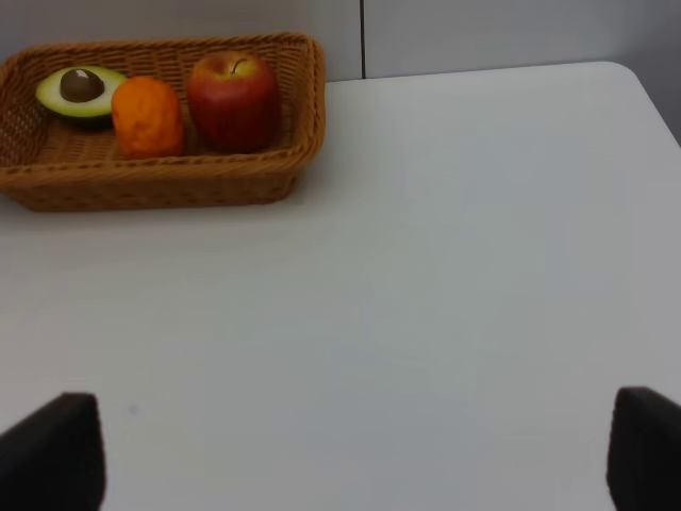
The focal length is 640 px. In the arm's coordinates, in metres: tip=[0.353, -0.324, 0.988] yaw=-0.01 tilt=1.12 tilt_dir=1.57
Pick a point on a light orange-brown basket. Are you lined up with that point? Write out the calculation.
Light orange-brown basket: pixel (57, 167)
Spot straight below the gripper: below the image
Offset right in the image ≈ -0.223 m
Offset up in the image ≈ 0.328 m
Image right, in the arm's axes = (cos(yaw), sin(yaw)) = (cos(-0.01), sin(-0.01)) = (1.000, -0.010)
Image up, in the arm's axes = (-sin(yaw), cos(yaw)) = (0.010, 1.000)
Move = offset right × image right + offset up × image up = -0.223 × (1.000, -0.010) + 0.328 × (0.010, 1.000) = (-0.220, 0.330) m
New position = tip + move = (0.353, -0.324) + (-0.220, 0.330) = (0.133, 0.006) m
Length of the move = √((-0.220)² + 0.330²) = 0.397 m
Lined up (within 0.02 m)? 0.397 ≥ 0.02, so no
